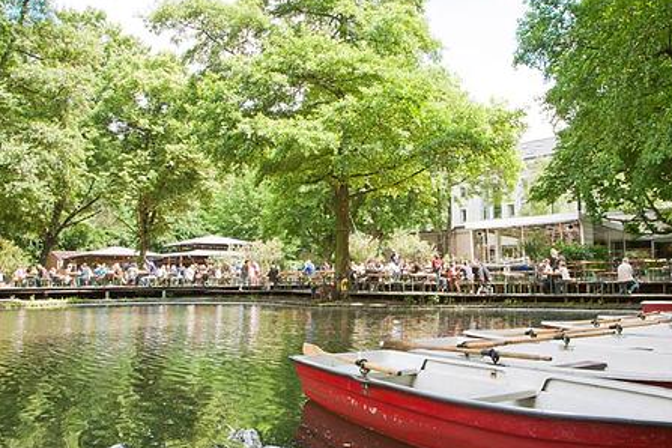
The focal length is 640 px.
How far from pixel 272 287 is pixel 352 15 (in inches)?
472

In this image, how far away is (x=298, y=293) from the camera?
90.1ft

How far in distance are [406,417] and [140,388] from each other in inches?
176

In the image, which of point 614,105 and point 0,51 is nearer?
point 614,105

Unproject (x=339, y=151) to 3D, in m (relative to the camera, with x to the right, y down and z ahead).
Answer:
(0.12, -2.46, 21.63)

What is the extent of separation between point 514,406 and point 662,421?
103 centimetres

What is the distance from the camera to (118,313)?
21675 millimetres

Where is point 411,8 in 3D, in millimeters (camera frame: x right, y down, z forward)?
(2962, -8455, 24988)

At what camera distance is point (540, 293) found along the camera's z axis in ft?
67.4

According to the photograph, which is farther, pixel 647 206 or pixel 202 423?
pixel 647 206

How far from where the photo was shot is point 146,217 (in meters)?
36.0

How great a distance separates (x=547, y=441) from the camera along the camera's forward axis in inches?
175

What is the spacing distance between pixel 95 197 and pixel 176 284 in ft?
21.3

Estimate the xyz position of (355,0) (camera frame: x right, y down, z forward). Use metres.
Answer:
(0.79, -8.78, 25.21)

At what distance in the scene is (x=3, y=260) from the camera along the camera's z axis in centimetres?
3046

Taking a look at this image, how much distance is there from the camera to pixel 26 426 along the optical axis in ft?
22.4

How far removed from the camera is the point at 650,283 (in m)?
19.1

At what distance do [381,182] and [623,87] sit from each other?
13.4 metres

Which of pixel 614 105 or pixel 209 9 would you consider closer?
pixel 614 105

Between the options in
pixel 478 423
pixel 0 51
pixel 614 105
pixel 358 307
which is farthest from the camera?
pixel 0 51

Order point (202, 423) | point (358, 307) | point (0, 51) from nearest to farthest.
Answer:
point (202, 423) → point (358, 307) → point (0, 51)

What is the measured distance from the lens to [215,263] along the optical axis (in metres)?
38.5

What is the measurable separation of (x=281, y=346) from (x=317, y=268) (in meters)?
23.0
